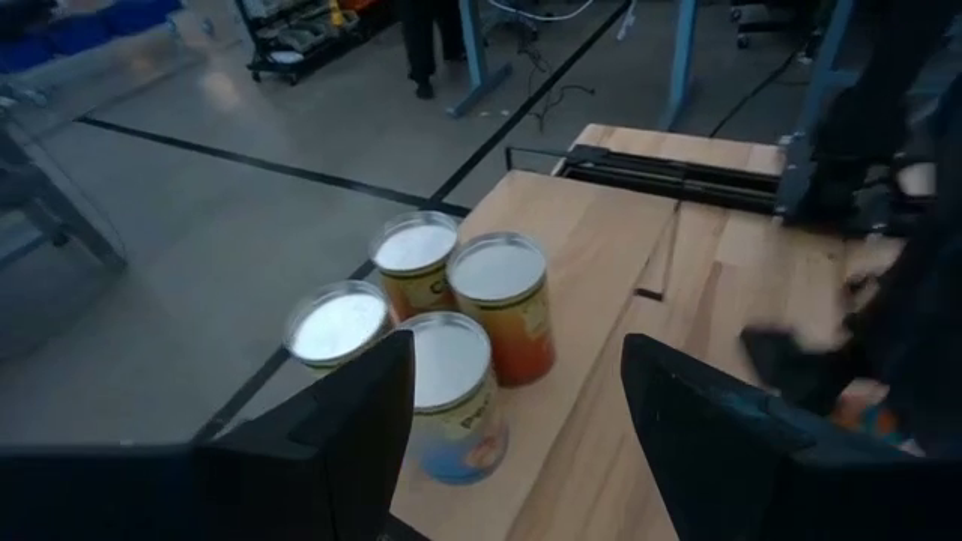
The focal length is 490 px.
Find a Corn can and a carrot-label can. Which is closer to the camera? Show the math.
Corn can: pixel (338, 322), depth ≈ 31.4 cm
Carrot-label can: pixel (412, 247), depth ≈ 35.7 cm
Comparison: 31.4 < 35.7
Closer: Corn can
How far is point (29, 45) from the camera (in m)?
3.97
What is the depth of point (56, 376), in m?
1.83
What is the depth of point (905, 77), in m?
0.48
